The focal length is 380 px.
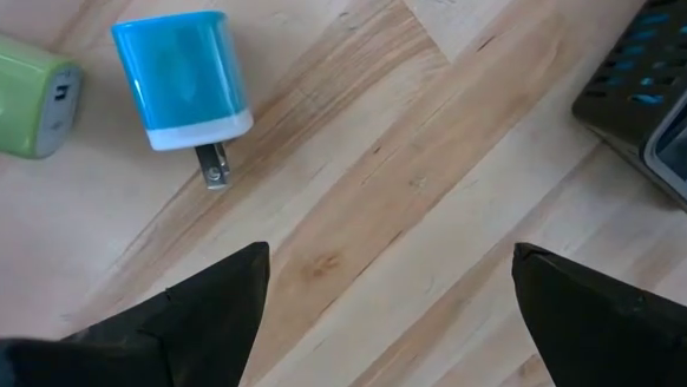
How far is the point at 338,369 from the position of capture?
19.9 centimetres

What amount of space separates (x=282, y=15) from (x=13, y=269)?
0.13 metres

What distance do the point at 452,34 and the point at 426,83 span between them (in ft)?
0.07

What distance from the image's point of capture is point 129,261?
149 millimetres

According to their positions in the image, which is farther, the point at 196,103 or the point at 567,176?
the point at 567,176

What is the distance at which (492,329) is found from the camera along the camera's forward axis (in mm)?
216

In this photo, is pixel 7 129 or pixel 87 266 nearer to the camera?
pixel 7 129

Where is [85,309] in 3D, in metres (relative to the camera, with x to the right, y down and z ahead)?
(-0.101, 0.046, 0.153)

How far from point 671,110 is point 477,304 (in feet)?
0.42

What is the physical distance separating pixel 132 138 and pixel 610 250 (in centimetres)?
24.6

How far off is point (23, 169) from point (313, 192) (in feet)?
0.32

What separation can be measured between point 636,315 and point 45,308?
0.19 m

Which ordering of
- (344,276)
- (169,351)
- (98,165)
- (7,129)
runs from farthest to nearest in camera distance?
(344,276) → (98,165) → (7,129) → (169,351)

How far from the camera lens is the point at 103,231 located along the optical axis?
142 mm

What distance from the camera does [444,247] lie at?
18.4 centimetres

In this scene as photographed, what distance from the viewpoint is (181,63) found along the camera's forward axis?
0.332 feet

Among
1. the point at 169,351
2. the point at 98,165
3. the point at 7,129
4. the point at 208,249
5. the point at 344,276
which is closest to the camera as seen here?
the point at 169,351

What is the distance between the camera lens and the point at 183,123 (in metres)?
0.11

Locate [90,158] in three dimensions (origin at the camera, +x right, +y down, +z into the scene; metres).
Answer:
(-0.086, -0.012, 0.132)

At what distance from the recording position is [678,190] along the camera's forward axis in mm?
130

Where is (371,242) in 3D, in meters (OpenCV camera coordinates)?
(0.013, 0.022, 0.172)

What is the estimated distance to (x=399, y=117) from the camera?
152 mm

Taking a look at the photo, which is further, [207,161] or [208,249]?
[208,249]
